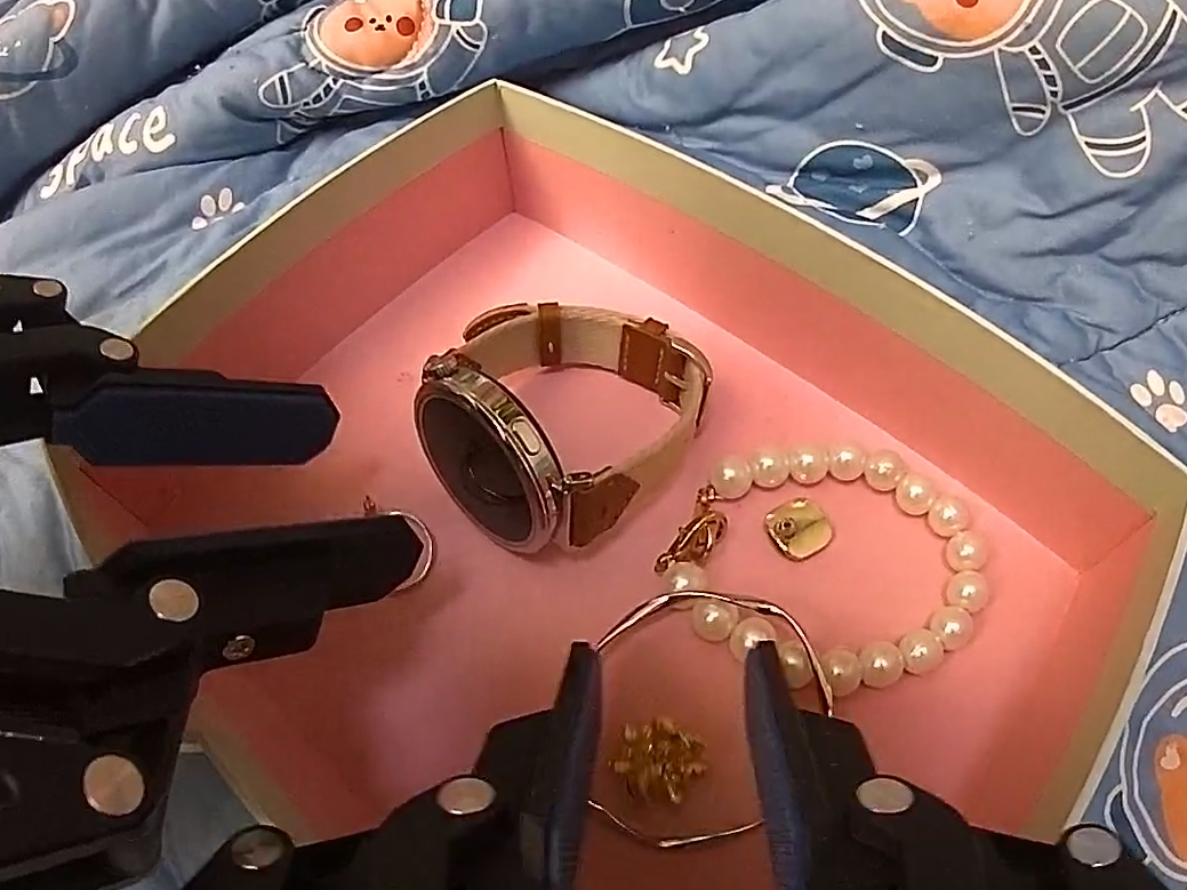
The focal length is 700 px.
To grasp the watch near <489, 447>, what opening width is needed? 0.062 meters
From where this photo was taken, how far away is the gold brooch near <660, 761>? 0.131 meters
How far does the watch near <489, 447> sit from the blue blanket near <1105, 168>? 0.189 meters
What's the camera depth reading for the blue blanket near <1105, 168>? 0.165 meters
